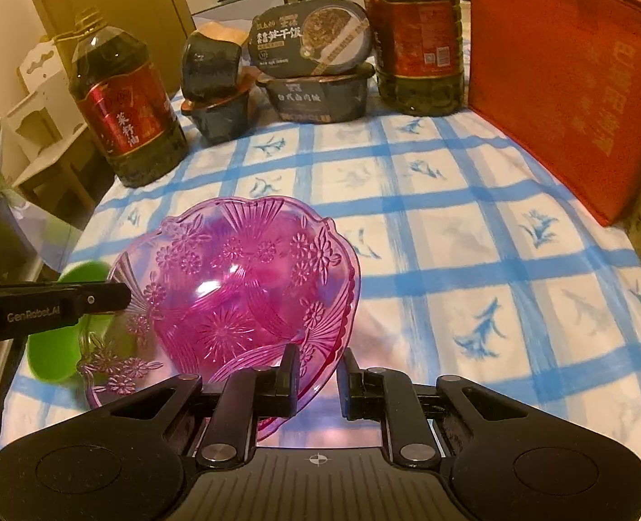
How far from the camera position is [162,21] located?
53.74 inches

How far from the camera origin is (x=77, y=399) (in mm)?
303

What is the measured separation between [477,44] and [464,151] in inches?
7.46

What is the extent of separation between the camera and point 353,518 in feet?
0.13

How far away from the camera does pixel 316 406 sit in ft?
0.87

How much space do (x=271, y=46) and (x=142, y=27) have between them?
1.59 m

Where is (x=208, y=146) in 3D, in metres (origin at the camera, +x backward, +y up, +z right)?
(-0.588, 0.215, -0.209)

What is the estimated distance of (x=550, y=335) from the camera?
257 millimetres

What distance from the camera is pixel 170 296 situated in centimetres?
20.3

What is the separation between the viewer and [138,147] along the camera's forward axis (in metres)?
0.51

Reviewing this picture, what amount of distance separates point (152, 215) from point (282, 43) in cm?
35.0

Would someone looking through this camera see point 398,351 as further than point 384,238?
No

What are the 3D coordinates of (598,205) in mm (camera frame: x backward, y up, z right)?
(-319, 73, 352)

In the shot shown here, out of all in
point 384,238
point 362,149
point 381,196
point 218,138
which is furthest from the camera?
point 218,138

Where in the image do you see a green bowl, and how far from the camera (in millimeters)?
(55, 348), 302 millimeters

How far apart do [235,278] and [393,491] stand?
17.9cm

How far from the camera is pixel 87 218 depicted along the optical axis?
1.33 meters

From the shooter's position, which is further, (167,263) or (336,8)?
(336,8)
